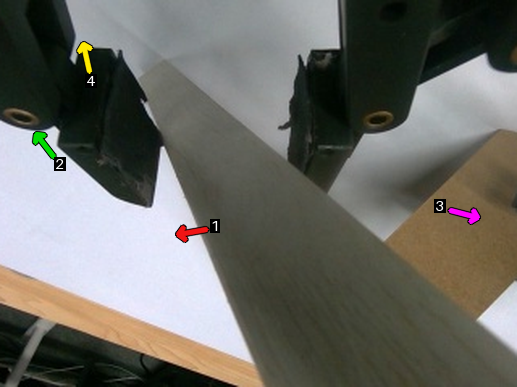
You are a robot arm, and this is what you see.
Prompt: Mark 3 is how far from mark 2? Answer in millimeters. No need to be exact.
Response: 251 mm

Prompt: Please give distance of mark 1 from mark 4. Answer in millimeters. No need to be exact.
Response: Just about 143 mm.

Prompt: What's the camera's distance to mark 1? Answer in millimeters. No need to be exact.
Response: About 268 mm from the camera.

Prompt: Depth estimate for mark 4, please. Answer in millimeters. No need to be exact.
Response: Mark 4 sits about 181 mm away.

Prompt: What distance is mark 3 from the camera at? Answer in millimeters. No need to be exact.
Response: I'd say 169 mm.

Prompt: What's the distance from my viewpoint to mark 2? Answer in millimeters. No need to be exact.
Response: I'd say 214 mm.

